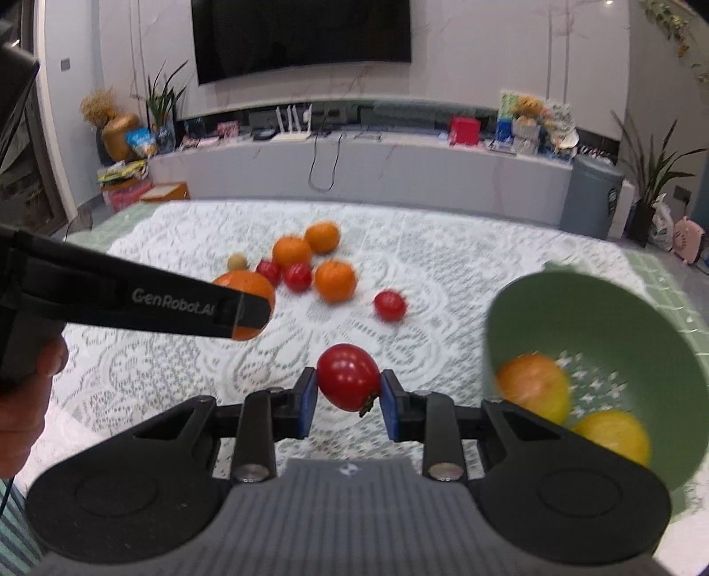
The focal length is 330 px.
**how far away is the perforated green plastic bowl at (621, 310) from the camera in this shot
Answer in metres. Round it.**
roughly 0.22 m

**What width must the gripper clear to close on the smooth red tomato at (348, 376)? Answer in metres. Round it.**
roughly 0.03 m

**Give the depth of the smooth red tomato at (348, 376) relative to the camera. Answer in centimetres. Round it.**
roughly 13 cm

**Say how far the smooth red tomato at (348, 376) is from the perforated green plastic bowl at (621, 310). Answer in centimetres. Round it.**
roughly 26 cm

